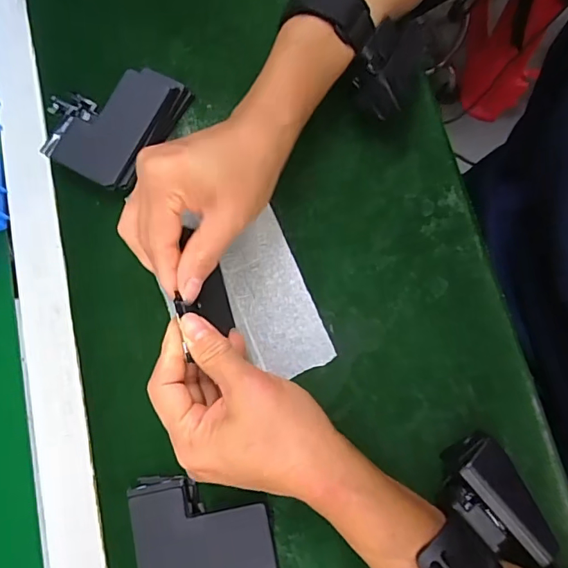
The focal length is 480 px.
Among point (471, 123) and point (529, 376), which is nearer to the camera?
point (529, 376)

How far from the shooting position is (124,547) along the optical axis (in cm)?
32.2

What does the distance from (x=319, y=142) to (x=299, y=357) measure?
0.157m

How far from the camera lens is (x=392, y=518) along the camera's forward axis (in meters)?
0.239

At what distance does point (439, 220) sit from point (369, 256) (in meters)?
0.054

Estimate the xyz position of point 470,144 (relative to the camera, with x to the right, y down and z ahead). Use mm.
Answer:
(451, -338, 1168)

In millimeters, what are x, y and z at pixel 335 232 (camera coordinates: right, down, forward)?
(37, -37, 345)

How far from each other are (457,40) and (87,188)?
38.59 inches

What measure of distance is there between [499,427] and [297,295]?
155mm

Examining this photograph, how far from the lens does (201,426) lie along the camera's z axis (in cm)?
25.0

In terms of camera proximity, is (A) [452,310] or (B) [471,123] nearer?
(A) [452,310]

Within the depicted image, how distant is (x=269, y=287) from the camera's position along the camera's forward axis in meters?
0.343

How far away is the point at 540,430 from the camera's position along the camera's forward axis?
30.0 centimetres

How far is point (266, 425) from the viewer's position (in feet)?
0.796

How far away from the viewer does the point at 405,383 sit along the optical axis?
31.5 centimetres

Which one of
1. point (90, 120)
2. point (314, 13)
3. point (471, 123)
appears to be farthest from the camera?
point (471, 123)

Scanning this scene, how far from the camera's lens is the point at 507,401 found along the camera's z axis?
1.000 feet

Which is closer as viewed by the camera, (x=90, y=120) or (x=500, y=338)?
(x=500, y=338)

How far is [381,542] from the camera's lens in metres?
0.240

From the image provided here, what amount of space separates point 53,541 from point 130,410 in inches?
3.96

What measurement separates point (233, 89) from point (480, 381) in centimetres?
28.4

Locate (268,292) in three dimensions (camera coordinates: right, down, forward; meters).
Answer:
(-0.011, 0.006, 0.343)

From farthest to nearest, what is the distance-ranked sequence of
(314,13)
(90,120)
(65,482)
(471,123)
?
(471,123)
(90,120)
(65,482)
(314,13)
